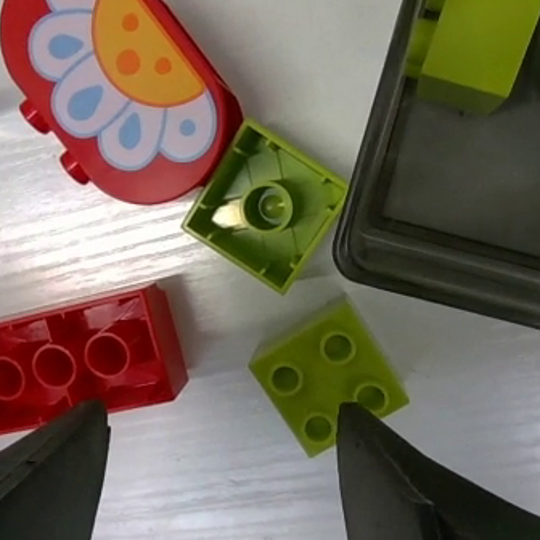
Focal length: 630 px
[request] Are both of these false from the camera's view: 'the red three-stud brick at column 61, row 357 is right of the gripper' and 'the gripper is left of the red three-stud brick at column 61, row 357'?
[reply] yes
[request] If I put my fingers on the left side of the red three-stud brick at column 61, row 357, from the camera's view, are they between the red three-stud brick at column 61, row 357 and the lime brick at column 327, row 370?
[reply] no
